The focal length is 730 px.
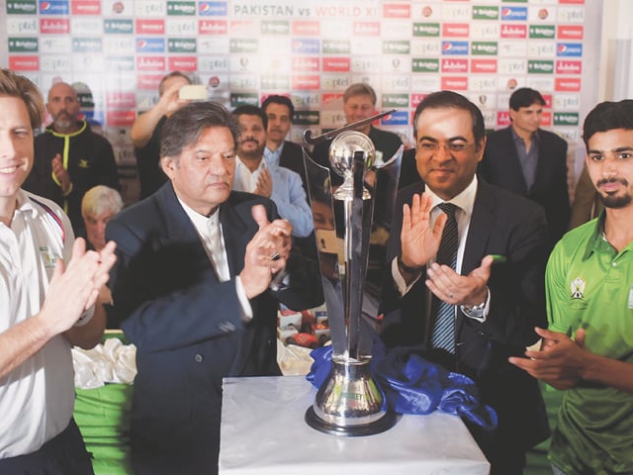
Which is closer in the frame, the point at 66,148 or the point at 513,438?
the point at 513,438

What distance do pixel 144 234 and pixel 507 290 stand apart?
0.98 meters

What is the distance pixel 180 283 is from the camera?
6.26ft

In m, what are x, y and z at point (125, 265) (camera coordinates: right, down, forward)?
(-0.49, 0.07, 1.85)

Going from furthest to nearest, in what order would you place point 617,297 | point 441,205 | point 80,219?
1. point 80,219
2. point 441,205
3. point 617,297

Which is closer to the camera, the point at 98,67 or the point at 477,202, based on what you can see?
the point at 477,202

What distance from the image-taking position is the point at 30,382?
1.51 meters

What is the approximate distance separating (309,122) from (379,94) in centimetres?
54

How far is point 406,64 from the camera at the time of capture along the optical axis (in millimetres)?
5184

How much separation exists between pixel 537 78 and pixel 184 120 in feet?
12.9

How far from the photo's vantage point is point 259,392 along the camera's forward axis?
1580mm

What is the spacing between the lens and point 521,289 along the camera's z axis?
1.99 m

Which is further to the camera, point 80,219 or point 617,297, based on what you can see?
point 80,219

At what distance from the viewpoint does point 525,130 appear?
4.91 m

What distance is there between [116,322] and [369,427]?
2.66 ft

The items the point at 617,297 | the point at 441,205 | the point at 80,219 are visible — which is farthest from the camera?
the point at 80,219

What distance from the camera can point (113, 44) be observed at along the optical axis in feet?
16.5

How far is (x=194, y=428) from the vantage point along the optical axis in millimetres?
1899

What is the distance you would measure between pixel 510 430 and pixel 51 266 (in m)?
1.28

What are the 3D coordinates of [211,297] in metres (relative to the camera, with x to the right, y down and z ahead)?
(-0.25, 0.14, 1.74)

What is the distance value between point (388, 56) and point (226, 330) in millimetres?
3801

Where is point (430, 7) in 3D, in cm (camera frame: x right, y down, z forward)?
(81, -163, 515)

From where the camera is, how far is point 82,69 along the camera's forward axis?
5.03 meters
